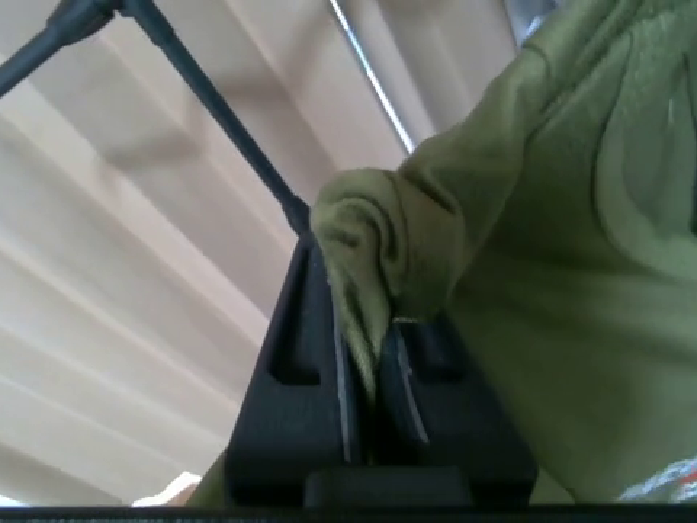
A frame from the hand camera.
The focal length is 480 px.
What depth does the camera see pixel column 389, row 48 at?
[A] 45.7 centimeters
[B] 31.6 centimeters
[C] 66.0 centimeters
Answer:
[C]
Is pixel column 95, row 51 nearer the camera than pixel column 31, row 336 is?
[A] Yes
[B] No
Answer:
[A]
how far away is pixel column 219, row 286 from the camera in this shot
[A] 92.4 centimeters
[B] 196.0 centimeters
Answer:
[A]
Can you tell how far pixel column 318, row 100 is from the camera?
[A] 71.6 centimeters
[B] 47.5 centimeters
Answer:
[A]
Taking depth into account, what's the distance between pixel column 219, row 286 and pixel column 167, row 317?
[A] 31.0 centimeters
[B] 14.2 centimeters
[C] 9.6 centimeters
[D] 21.0 centimeters
Answer:
[B]
